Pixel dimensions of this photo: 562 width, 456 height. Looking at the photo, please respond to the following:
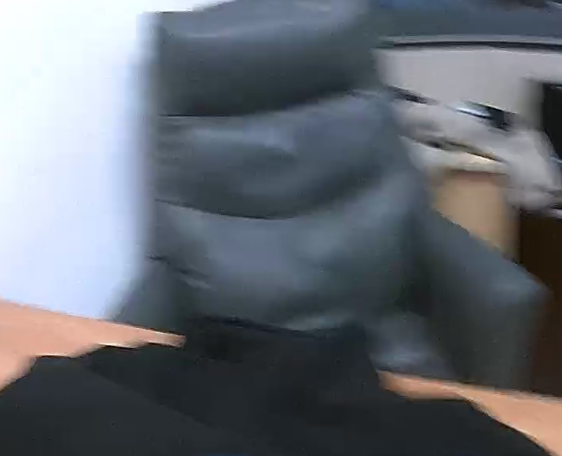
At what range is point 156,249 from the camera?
3.413 feet

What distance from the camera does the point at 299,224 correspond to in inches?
38.65

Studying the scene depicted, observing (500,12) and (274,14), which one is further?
(500,12)

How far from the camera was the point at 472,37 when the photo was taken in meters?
1.363

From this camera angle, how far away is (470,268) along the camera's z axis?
2.435 ft

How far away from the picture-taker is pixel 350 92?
951 millimetres

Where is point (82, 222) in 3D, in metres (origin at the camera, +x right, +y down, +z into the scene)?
(-0.441, -0.029, 1.031)

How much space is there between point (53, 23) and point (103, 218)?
465 millimetres

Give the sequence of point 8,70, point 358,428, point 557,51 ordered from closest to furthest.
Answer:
1. point 358,428
2. point 8,70
3. point 557,51

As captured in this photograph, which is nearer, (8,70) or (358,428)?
(358,428)

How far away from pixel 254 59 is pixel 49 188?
48.7 cm

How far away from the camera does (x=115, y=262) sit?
111.0 cm

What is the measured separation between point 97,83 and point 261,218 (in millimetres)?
501

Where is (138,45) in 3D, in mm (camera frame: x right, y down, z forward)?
(-354, -461, 1123)

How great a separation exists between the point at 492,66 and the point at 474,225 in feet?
1.822

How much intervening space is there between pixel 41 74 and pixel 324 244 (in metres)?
0.702

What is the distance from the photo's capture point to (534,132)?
1008 millimetres

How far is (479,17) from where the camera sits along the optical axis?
1.332 m

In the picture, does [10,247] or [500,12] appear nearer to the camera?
[10,247]

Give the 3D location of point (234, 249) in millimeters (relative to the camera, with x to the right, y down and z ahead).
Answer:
(-93, 41, 985)

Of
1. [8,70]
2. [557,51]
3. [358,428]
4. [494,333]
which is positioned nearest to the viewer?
[358,428]

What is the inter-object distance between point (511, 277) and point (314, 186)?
0.432 metres

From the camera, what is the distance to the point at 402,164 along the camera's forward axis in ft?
3.232
